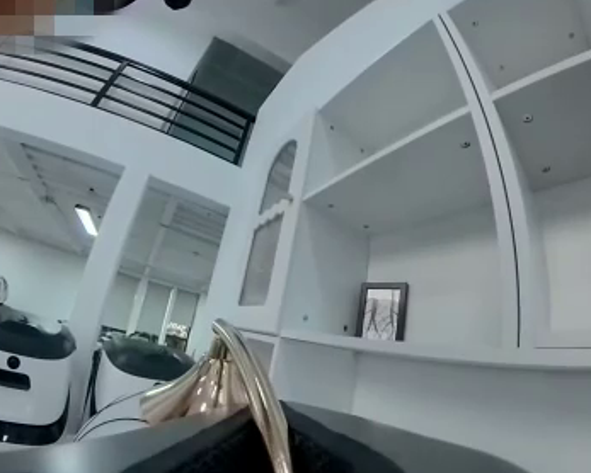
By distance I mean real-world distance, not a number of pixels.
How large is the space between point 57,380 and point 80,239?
4708mm

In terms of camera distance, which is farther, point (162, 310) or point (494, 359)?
point (162, 310)

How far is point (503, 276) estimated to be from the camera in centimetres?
22.0

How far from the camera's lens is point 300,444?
0.249 feet

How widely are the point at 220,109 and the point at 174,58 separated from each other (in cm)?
95.6

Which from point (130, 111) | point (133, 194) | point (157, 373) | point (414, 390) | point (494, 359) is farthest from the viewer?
point (130, 111)

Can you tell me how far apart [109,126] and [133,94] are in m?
0.615

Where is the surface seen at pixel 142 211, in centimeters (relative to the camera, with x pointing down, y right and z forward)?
(-34.4, -184.5, 283.8)

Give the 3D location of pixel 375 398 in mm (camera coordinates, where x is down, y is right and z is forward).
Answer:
(370, 193, 515)

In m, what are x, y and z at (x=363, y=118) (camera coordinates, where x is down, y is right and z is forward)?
(-0.349, 0.201, 0.735)

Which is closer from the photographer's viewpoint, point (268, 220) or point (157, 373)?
point (268, 220)

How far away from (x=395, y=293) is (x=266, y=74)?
4.105m

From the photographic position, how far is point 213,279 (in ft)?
6.666

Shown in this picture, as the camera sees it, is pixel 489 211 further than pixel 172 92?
No

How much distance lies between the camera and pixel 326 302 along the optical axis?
0.583m

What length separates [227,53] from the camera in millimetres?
3360

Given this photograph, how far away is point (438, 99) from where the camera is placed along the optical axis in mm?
620

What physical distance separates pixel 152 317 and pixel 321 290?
583.2cm

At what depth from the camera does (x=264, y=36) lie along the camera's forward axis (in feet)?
10.705

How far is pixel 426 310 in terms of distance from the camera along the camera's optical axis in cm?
50.9

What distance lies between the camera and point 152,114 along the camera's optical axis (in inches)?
92.38

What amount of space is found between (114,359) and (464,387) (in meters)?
1.343

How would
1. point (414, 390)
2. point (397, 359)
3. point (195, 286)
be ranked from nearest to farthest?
point (414, 390) < point (397, 359) < point (195, 286)
